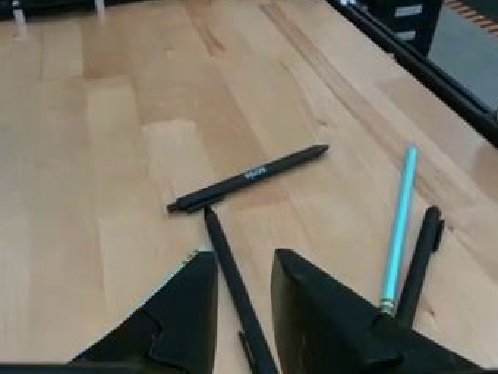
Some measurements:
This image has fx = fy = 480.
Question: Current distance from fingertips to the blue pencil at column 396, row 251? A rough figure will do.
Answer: Looks like 23 cm.

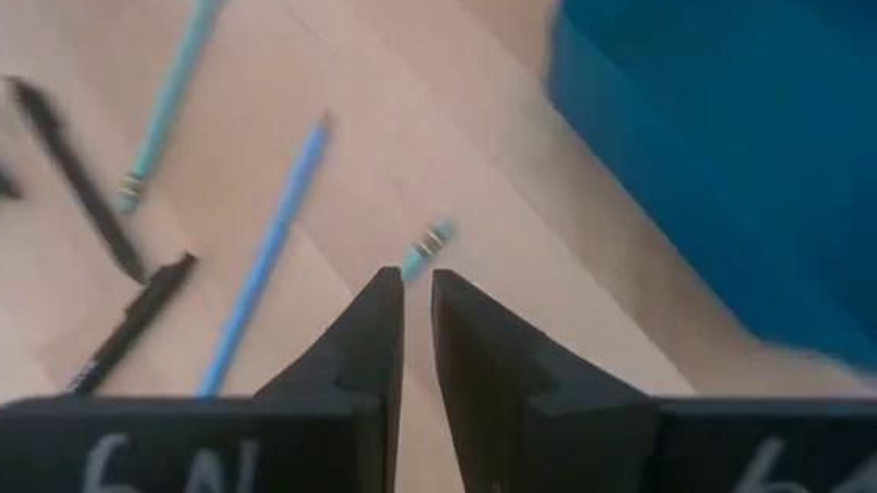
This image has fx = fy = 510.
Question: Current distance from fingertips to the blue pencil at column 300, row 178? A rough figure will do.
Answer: Looks like 16 cm.

